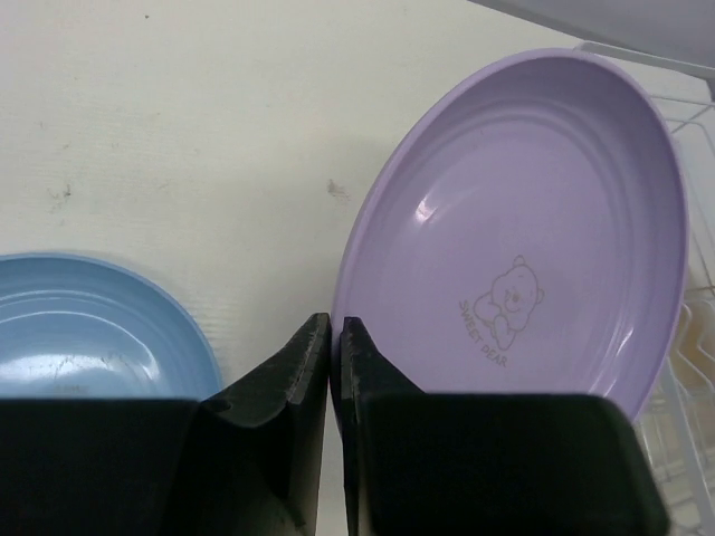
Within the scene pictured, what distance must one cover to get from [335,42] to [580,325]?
33.2 cm

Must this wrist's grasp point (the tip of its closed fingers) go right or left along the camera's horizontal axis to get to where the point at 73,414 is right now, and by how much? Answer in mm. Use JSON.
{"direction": "left", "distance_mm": 16}

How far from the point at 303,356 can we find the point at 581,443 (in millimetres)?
79

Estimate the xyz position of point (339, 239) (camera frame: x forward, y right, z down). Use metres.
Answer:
(0.352, -0.011, -0.029)

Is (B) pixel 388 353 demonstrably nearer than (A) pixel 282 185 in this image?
Yes

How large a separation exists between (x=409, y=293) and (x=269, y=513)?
0.114 m

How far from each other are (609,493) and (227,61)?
0.396m

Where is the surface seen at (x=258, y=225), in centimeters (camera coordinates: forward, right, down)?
(33.1, -7.1, -3.8)

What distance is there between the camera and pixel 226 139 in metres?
0.338

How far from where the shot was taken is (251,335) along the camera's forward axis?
308 mm

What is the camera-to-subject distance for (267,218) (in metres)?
0.334

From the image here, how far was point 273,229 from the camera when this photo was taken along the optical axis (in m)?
0.334

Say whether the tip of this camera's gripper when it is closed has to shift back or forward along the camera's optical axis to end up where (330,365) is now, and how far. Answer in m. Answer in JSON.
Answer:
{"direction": "back", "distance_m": 0.018}

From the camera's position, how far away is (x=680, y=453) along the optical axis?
436mm

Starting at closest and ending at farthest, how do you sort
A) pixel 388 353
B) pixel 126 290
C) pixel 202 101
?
pixel 388 353
pixel 126 290
pixel 202 101

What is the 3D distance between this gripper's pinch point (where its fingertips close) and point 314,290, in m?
0.185

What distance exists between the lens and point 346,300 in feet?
0.504

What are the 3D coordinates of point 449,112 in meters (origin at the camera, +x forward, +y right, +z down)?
(0.159, 0.035, -0.059)

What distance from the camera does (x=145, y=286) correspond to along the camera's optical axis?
0.268 m

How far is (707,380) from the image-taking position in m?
0.477

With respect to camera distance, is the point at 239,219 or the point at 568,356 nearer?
the point at 568,356

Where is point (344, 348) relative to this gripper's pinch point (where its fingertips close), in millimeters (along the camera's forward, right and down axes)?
(-34, 3, 3)

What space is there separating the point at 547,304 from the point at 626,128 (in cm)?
8.4

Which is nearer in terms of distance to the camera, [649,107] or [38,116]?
[649,107]

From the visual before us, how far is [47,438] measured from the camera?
0.105 feet

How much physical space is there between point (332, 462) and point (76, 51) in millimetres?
347

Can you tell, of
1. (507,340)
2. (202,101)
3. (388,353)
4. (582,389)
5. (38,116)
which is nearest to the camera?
(388,353)
